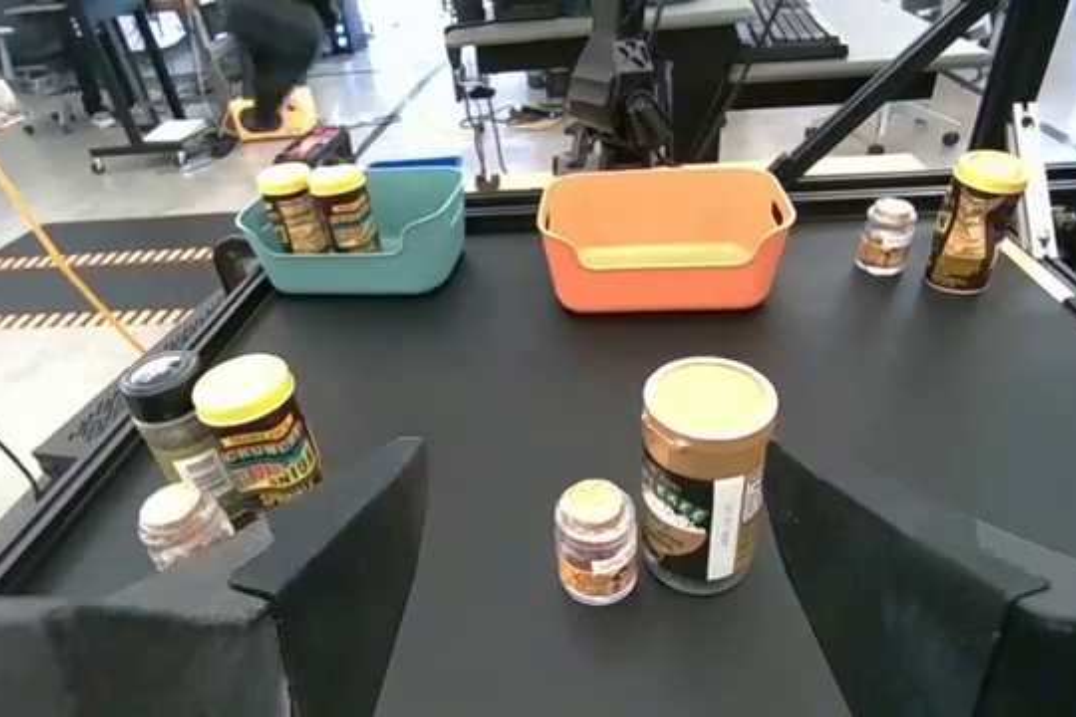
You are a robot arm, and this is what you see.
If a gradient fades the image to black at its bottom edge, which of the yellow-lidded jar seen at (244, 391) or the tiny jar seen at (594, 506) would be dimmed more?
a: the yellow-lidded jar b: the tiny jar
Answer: b
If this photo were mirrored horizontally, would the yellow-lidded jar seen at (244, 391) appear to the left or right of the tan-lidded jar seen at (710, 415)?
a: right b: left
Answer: a
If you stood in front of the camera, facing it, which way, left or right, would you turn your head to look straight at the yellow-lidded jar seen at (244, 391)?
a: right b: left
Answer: a
